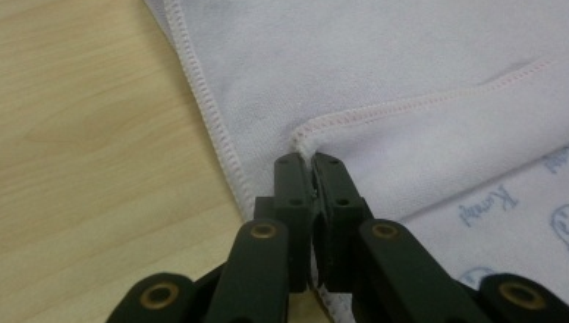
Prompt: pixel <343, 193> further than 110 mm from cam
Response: no

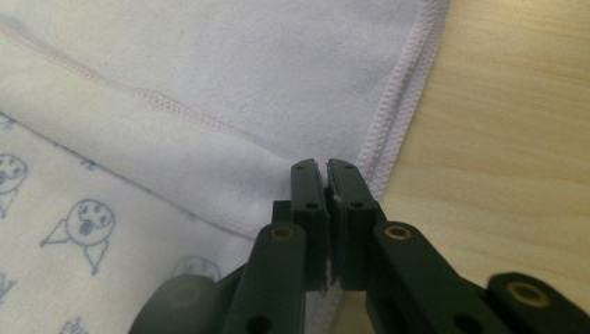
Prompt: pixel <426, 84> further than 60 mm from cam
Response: yes

